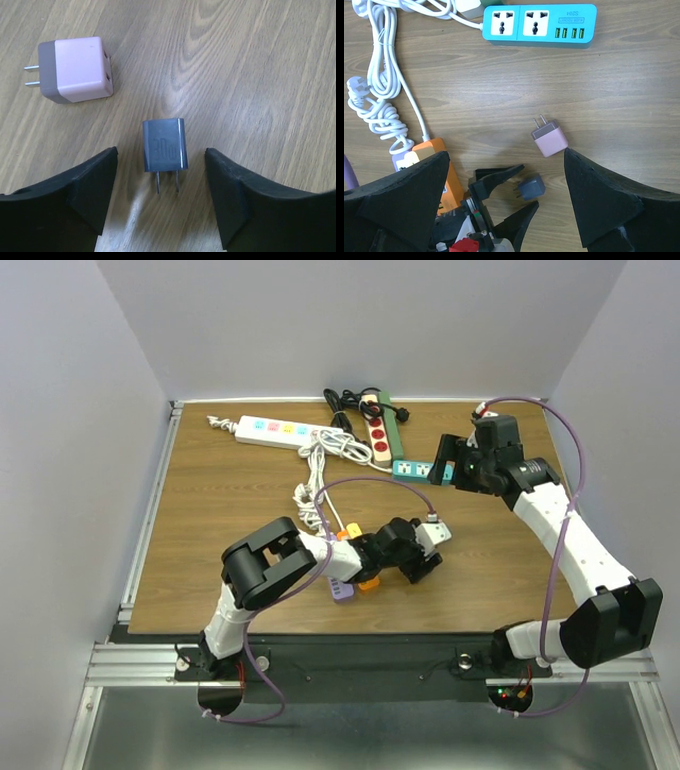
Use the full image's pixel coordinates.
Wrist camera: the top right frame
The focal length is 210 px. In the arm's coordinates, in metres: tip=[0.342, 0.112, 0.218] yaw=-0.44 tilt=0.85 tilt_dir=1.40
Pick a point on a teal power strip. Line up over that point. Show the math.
Teal power strip: at (539, 26)
Going straight down, the gripper lands at: (542, 132)
Error right in the picture: about -0.001 m
Error up in the picture: about 0.150 m
Picture right, in the arm's axes = (cos(yaw), sin(yaw)) = (cos(-0.44), sin(-0.44)) = (0.905, -0.426)
Picture up, in the arm's axes = (-sin(yaw), cos(yaw)) = (0.426, 0.905)
Move = error right * picture right + error up * picture up = -0.001 * (0.905, -0.426) + 0.150 * (0.426, 0.905) = (0.063, 0.136) m
Goal = tip + move = (0.342, 0.112) + (0.063, 0.136) = (0.405, 0.248) m
Length of the move = sqrt(0.063^2 + 0.136^2) = 0.150 m
Lined up to begin with (within 0.02 m)? 0.150 >= 0.02, so no
